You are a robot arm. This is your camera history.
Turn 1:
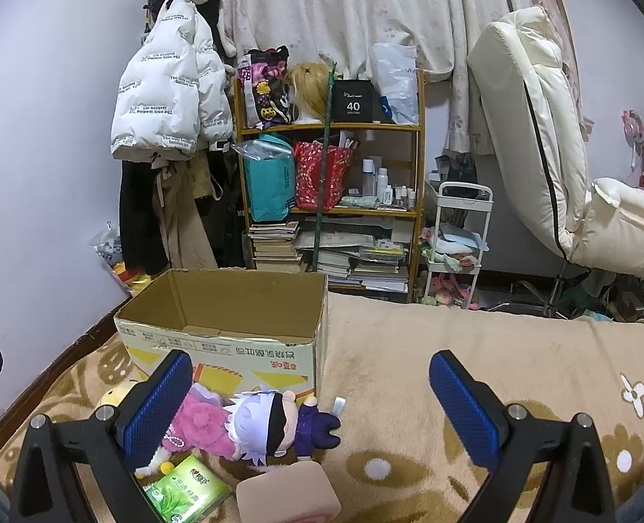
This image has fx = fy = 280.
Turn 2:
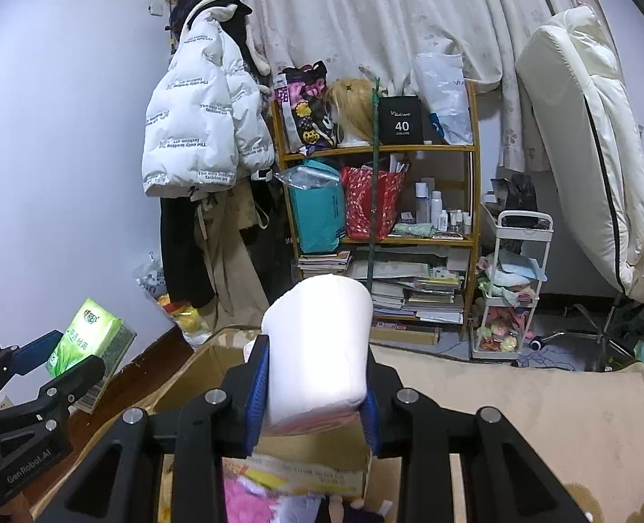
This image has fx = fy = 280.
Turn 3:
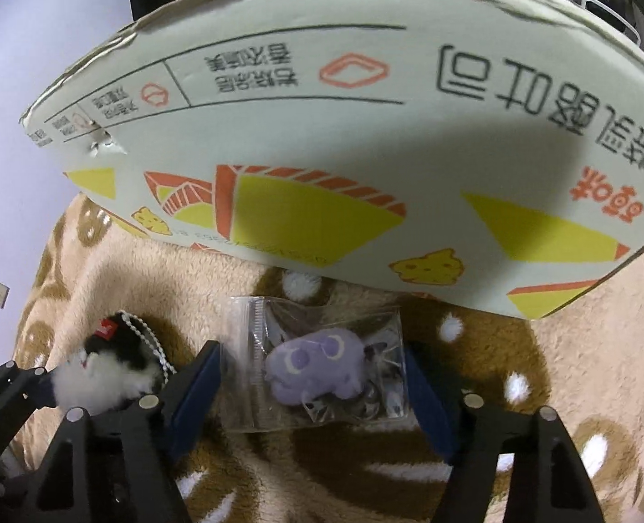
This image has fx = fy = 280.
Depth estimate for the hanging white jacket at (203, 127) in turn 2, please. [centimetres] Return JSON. {"result_cm": 67.2}
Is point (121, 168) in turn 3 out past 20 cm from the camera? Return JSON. {"result": false}
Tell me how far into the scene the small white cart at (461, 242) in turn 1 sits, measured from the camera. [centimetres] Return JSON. {"result_cm": 90.4}
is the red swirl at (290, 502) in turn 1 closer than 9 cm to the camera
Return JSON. {"result": false}
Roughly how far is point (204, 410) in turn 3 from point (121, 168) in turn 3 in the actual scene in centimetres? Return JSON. {"result_cm": 9.1}
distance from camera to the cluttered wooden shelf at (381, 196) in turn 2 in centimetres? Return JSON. {"result_cm": 90.2}
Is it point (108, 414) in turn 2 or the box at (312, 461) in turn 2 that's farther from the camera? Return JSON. {"result": "point (108, 414) in turn 2"}
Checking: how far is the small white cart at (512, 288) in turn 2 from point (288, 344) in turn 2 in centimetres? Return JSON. {"result_cm": 89.2}
